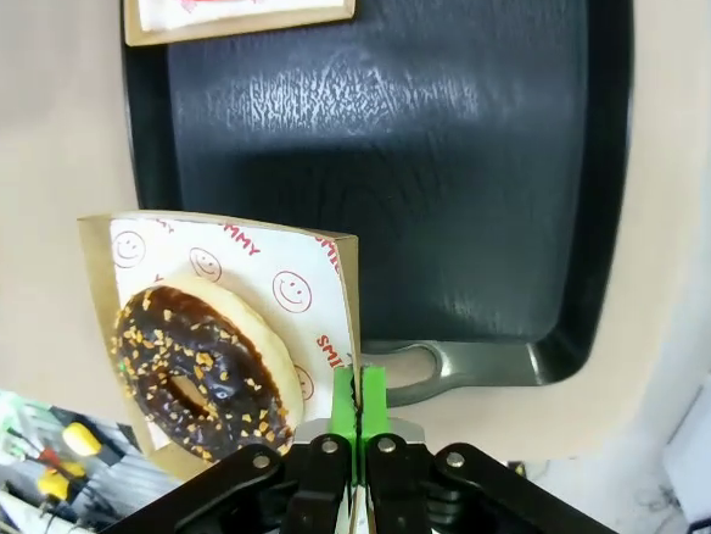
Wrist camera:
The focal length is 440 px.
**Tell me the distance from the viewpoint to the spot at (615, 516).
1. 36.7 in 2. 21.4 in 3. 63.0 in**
3.

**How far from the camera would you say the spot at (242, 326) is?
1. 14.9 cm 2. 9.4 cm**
1.

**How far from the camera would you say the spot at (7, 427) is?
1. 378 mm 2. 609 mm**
2.

